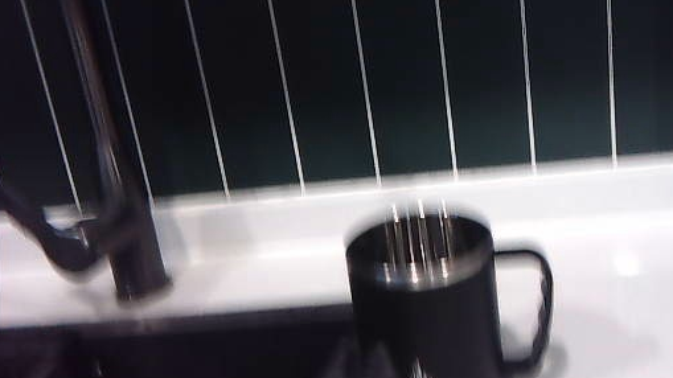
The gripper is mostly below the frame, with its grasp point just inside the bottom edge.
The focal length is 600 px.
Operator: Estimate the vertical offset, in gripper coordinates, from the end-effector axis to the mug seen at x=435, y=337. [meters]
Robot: Down 0.178 m.
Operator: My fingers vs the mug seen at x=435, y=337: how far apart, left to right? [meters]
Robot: Right 0.012 m.
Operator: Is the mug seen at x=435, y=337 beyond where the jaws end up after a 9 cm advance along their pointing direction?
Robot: Yes.
